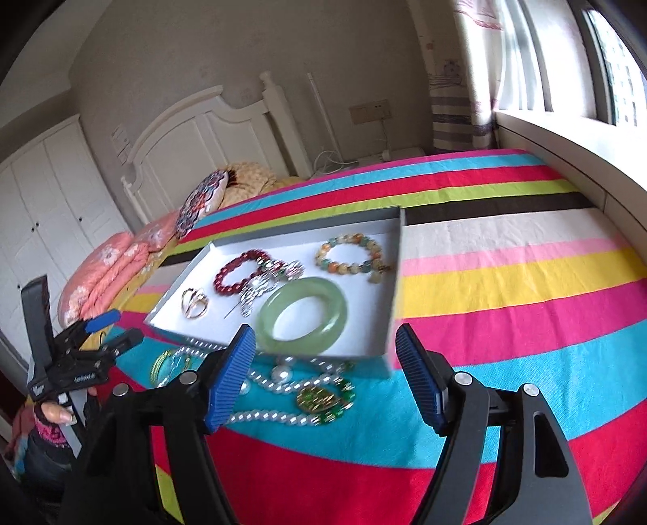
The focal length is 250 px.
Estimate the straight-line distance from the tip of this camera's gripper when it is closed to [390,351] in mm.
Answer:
39

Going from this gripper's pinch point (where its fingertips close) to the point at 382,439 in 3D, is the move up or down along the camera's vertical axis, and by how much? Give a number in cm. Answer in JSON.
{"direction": "down", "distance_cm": 6.3}

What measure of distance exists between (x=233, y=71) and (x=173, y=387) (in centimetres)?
137.4

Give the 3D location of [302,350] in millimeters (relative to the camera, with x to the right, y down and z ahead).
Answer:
(-16, 58, 168)

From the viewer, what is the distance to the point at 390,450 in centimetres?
11.0

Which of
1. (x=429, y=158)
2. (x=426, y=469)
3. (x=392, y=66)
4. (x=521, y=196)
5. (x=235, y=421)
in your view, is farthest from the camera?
(x=392, y=66)

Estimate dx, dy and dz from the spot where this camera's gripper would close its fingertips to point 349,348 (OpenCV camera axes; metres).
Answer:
(0.017, 0.023, 0.047)

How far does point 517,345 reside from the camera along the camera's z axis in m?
0.12

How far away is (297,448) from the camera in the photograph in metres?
0.13

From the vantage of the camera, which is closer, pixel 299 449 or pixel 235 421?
pixel 299 449

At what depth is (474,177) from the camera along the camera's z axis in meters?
0.31

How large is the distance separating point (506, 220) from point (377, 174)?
0.26m

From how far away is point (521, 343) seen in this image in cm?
12.4

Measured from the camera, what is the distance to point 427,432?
4.35 inches

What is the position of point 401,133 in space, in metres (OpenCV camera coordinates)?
(0.341, -0.601, 0.965)

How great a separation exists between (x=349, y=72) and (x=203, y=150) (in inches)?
35.09

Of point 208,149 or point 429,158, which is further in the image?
point 208,149

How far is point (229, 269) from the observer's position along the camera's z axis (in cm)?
32.2

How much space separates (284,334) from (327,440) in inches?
3.96

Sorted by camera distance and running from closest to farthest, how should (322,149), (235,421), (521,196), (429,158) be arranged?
(235,421), (521,196), (429,158), (322,149)

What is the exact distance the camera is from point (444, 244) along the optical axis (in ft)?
0.74

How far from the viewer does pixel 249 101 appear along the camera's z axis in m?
1.00

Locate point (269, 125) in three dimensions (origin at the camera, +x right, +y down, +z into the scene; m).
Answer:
(-0.270, -0.682, 1.044)

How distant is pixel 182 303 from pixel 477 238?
0.35m

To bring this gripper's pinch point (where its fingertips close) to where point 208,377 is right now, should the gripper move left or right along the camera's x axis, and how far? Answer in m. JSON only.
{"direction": "left", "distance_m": 0.042}

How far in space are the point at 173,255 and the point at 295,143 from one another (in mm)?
820

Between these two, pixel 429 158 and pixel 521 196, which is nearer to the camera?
pixel 521 196
